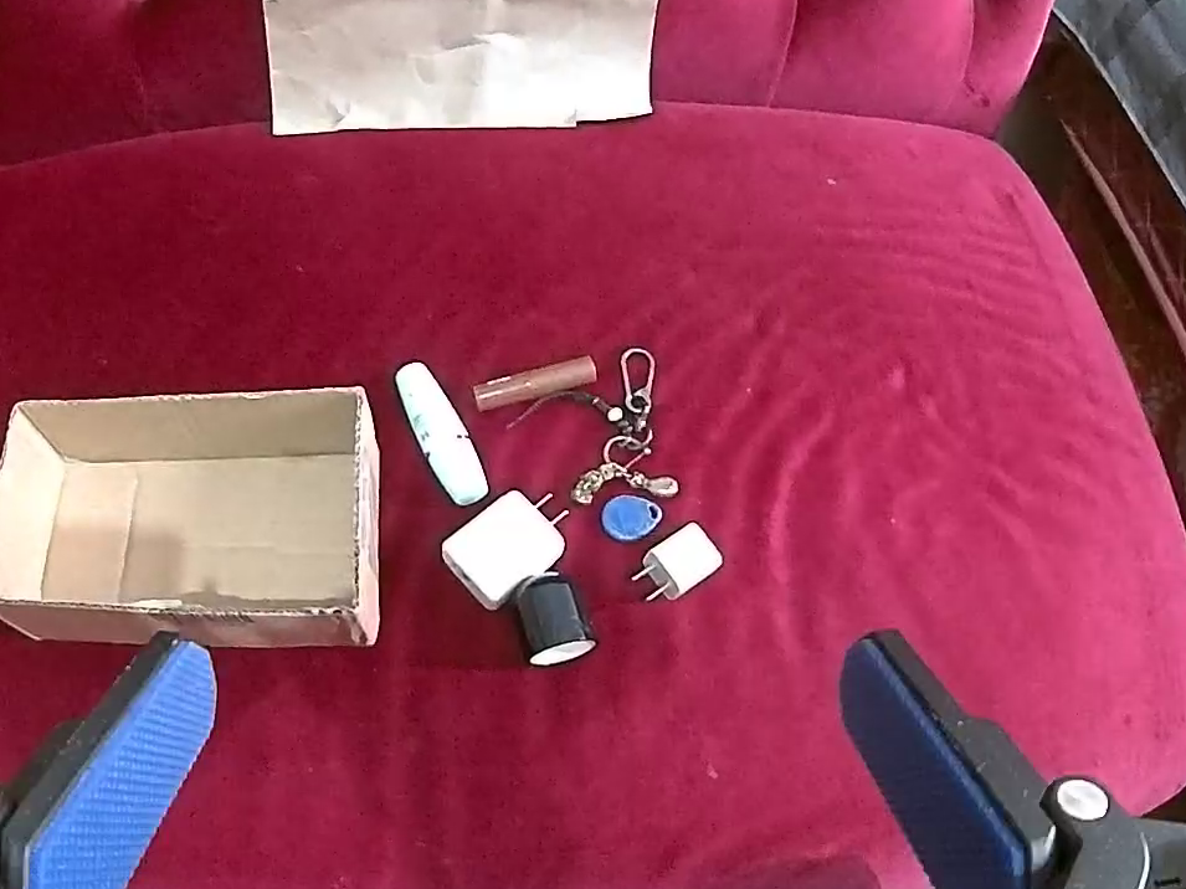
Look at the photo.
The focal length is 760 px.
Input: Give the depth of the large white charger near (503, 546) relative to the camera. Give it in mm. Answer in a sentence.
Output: The large white charger near (503, 546) is at a depth of 388 millimeters.
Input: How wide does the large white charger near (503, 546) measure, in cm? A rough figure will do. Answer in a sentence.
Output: Side to side, the width of the large white charger near (503, 546) is about 6 centimeters.
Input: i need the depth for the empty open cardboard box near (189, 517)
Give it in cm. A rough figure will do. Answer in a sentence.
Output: The estimated depth of the empty open cardboard box near (189, 517) from the camera is 40 centimeters.
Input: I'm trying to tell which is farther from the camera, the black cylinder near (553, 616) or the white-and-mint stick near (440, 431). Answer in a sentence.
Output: Seen from the camera, of the black cylinder near (553, 616) and the white-and-mint stick near (440, 431) the further one is the white-and-mint stick.
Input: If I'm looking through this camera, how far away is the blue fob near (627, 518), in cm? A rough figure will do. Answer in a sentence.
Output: Seen from the camera, the blue fob near (627, 518) lies at a depth of 42 centimeters.
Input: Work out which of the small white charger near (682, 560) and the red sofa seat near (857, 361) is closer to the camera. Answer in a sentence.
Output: Comparing the small white charger near (682, 560) and the red sofa seat near (857, 361), the smaller distance from the camera belongs to the small white charger.
